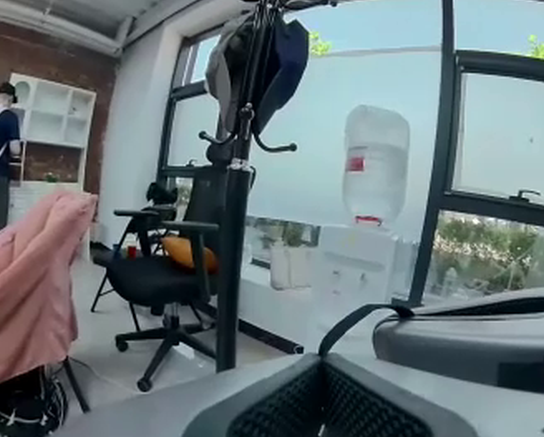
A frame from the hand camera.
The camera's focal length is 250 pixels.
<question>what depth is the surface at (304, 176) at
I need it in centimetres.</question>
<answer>170.3 centimetres, roughly.</answer>
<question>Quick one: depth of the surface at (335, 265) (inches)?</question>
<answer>It's roughly 36.0 inches from the lens.</answer>
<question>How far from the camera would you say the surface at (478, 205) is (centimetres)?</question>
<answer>Depth: 103.8 centimetres.</answer>
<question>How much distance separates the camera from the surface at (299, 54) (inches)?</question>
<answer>18.5 inches, roughly.</answer>
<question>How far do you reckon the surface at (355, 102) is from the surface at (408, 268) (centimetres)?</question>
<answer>They're about 108.9 centimetres apart.</answer>
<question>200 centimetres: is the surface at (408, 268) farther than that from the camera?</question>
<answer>Nope.</answer>
